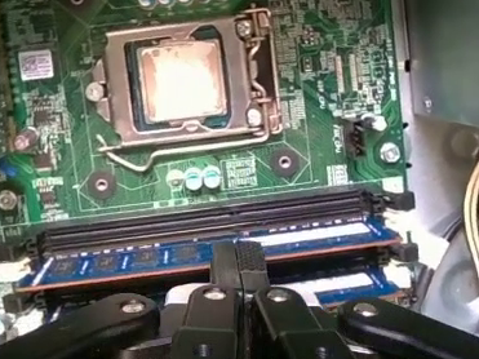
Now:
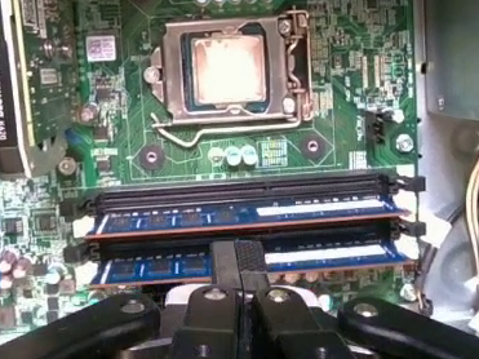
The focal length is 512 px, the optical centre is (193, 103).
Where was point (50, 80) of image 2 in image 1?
out of view
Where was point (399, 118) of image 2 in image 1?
[381, 125]
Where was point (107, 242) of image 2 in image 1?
[49, 289]
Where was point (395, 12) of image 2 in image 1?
[370, 4]
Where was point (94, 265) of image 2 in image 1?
[40, 313]
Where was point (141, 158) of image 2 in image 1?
[90, 186]
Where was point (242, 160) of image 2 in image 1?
[203, 184]
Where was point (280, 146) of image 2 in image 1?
[248, 164]
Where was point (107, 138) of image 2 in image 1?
[50, 166]
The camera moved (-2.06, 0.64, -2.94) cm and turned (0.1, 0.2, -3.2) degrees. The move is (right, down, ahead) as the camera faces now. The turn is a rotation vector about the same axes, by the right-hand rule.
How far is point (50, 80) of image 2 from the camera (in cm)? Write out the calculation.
In image 1: out of view, so can't triangulate
Estimated depth ~ 18.6 cm
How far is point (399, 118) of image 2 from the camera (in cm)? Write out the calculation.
In image 1: (381, 125)
Lens distortion: small
Corrected for the turn = (381, 125) rotated by (-0.1, -0.2, 3.2) degrees = (377, 136)
Disparity in x = 377 - 399 = -22 px
Pixels from centre = 377 - 193 = 184 px
Depth = (focal length * move right - pixels from centre * move ahead) / disparity = (512 * (-2.06) - 184 * (-2.94)) / (-22) = (-1054.72 - (-540.96)) / (-22) = -513.76 / (-22) = 23.4 cm
